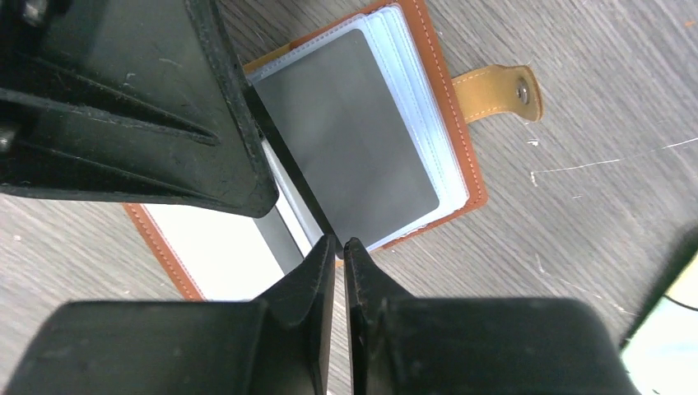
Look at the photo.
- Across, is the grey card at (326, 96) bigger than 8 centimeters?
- no
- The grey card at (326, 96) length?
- Estimated 8.5 centimeters.
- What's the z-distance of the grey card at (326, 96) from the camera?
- Maybe 14.7 centimeters.
